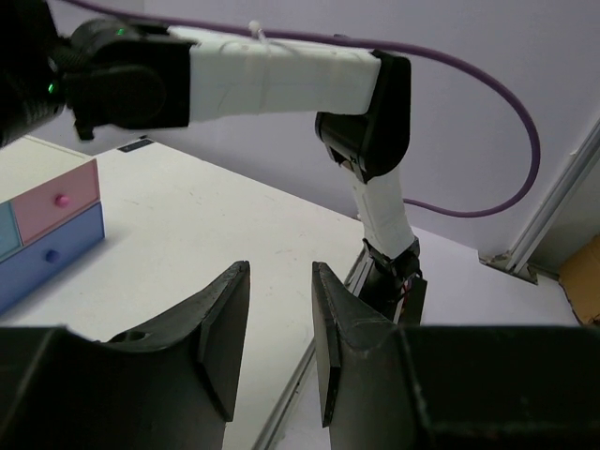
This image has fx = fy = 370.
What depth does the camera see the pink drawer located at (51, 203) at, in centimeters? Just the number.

53.1

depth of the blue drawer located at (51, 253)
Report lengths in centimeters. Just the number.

55.9

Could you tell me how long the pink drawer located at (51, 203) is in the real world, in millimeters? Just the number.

141

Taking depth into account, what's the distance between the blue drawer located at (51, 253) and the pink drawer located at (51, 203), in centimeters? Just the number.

8.2

